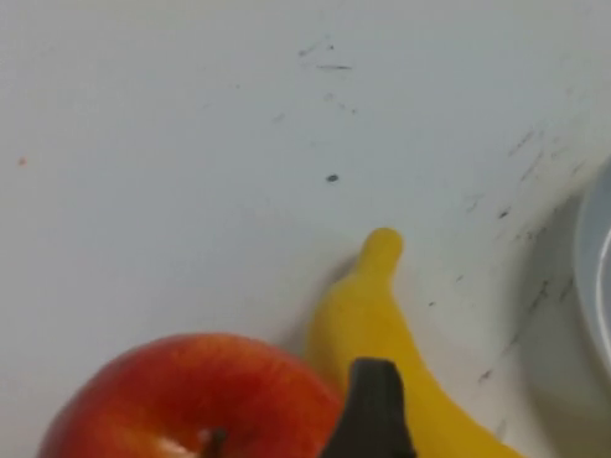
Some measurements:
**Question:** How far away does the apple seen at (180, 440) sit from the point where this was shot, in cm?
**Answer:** Maybe 15.3 centimetres.

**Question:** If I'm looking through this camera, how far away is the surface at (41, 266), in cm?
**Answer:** Approximately 25.8 centimetres.

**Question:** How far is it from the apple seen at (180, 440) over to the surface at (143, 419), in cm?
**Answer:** Roughly 0.9 centimetres.

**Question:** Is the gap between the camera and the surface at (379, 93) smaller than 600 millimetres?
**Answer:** yes

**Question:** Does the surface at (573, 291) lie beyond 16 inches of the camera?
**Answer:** no

